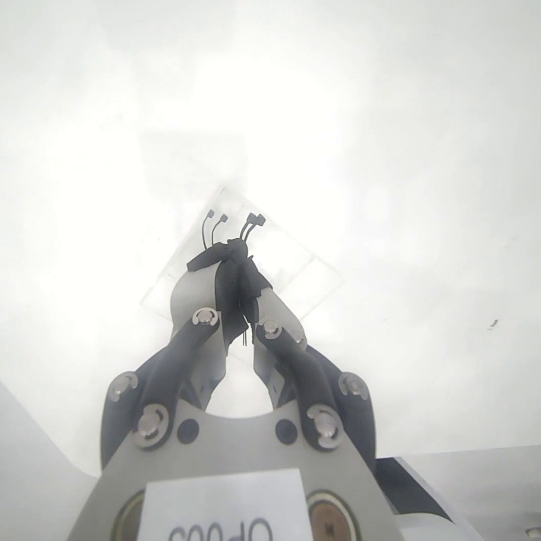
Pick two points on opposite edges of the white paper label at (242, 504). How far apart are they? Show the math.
True size ≈ 3.5 cm
Opposite edges: (143, 504), (306, 504)
Size in pixels = 306 - 143 = 163 px
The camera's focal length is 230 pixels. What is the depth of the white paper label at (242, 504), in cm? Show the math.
Depth = focal length · true size / size in pixels = 230 · 3.5 / 163 = 4.9 cm
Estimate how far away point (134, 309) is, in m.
0.201
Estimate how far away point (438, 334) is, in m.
0.213
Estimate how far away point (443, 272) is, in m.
0.187
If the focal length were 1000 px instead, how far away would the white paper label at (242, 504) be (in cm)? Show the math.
Depth = focal length · true size / size in pixels = 1000 · 3.5 / 163 = 21.5 cm
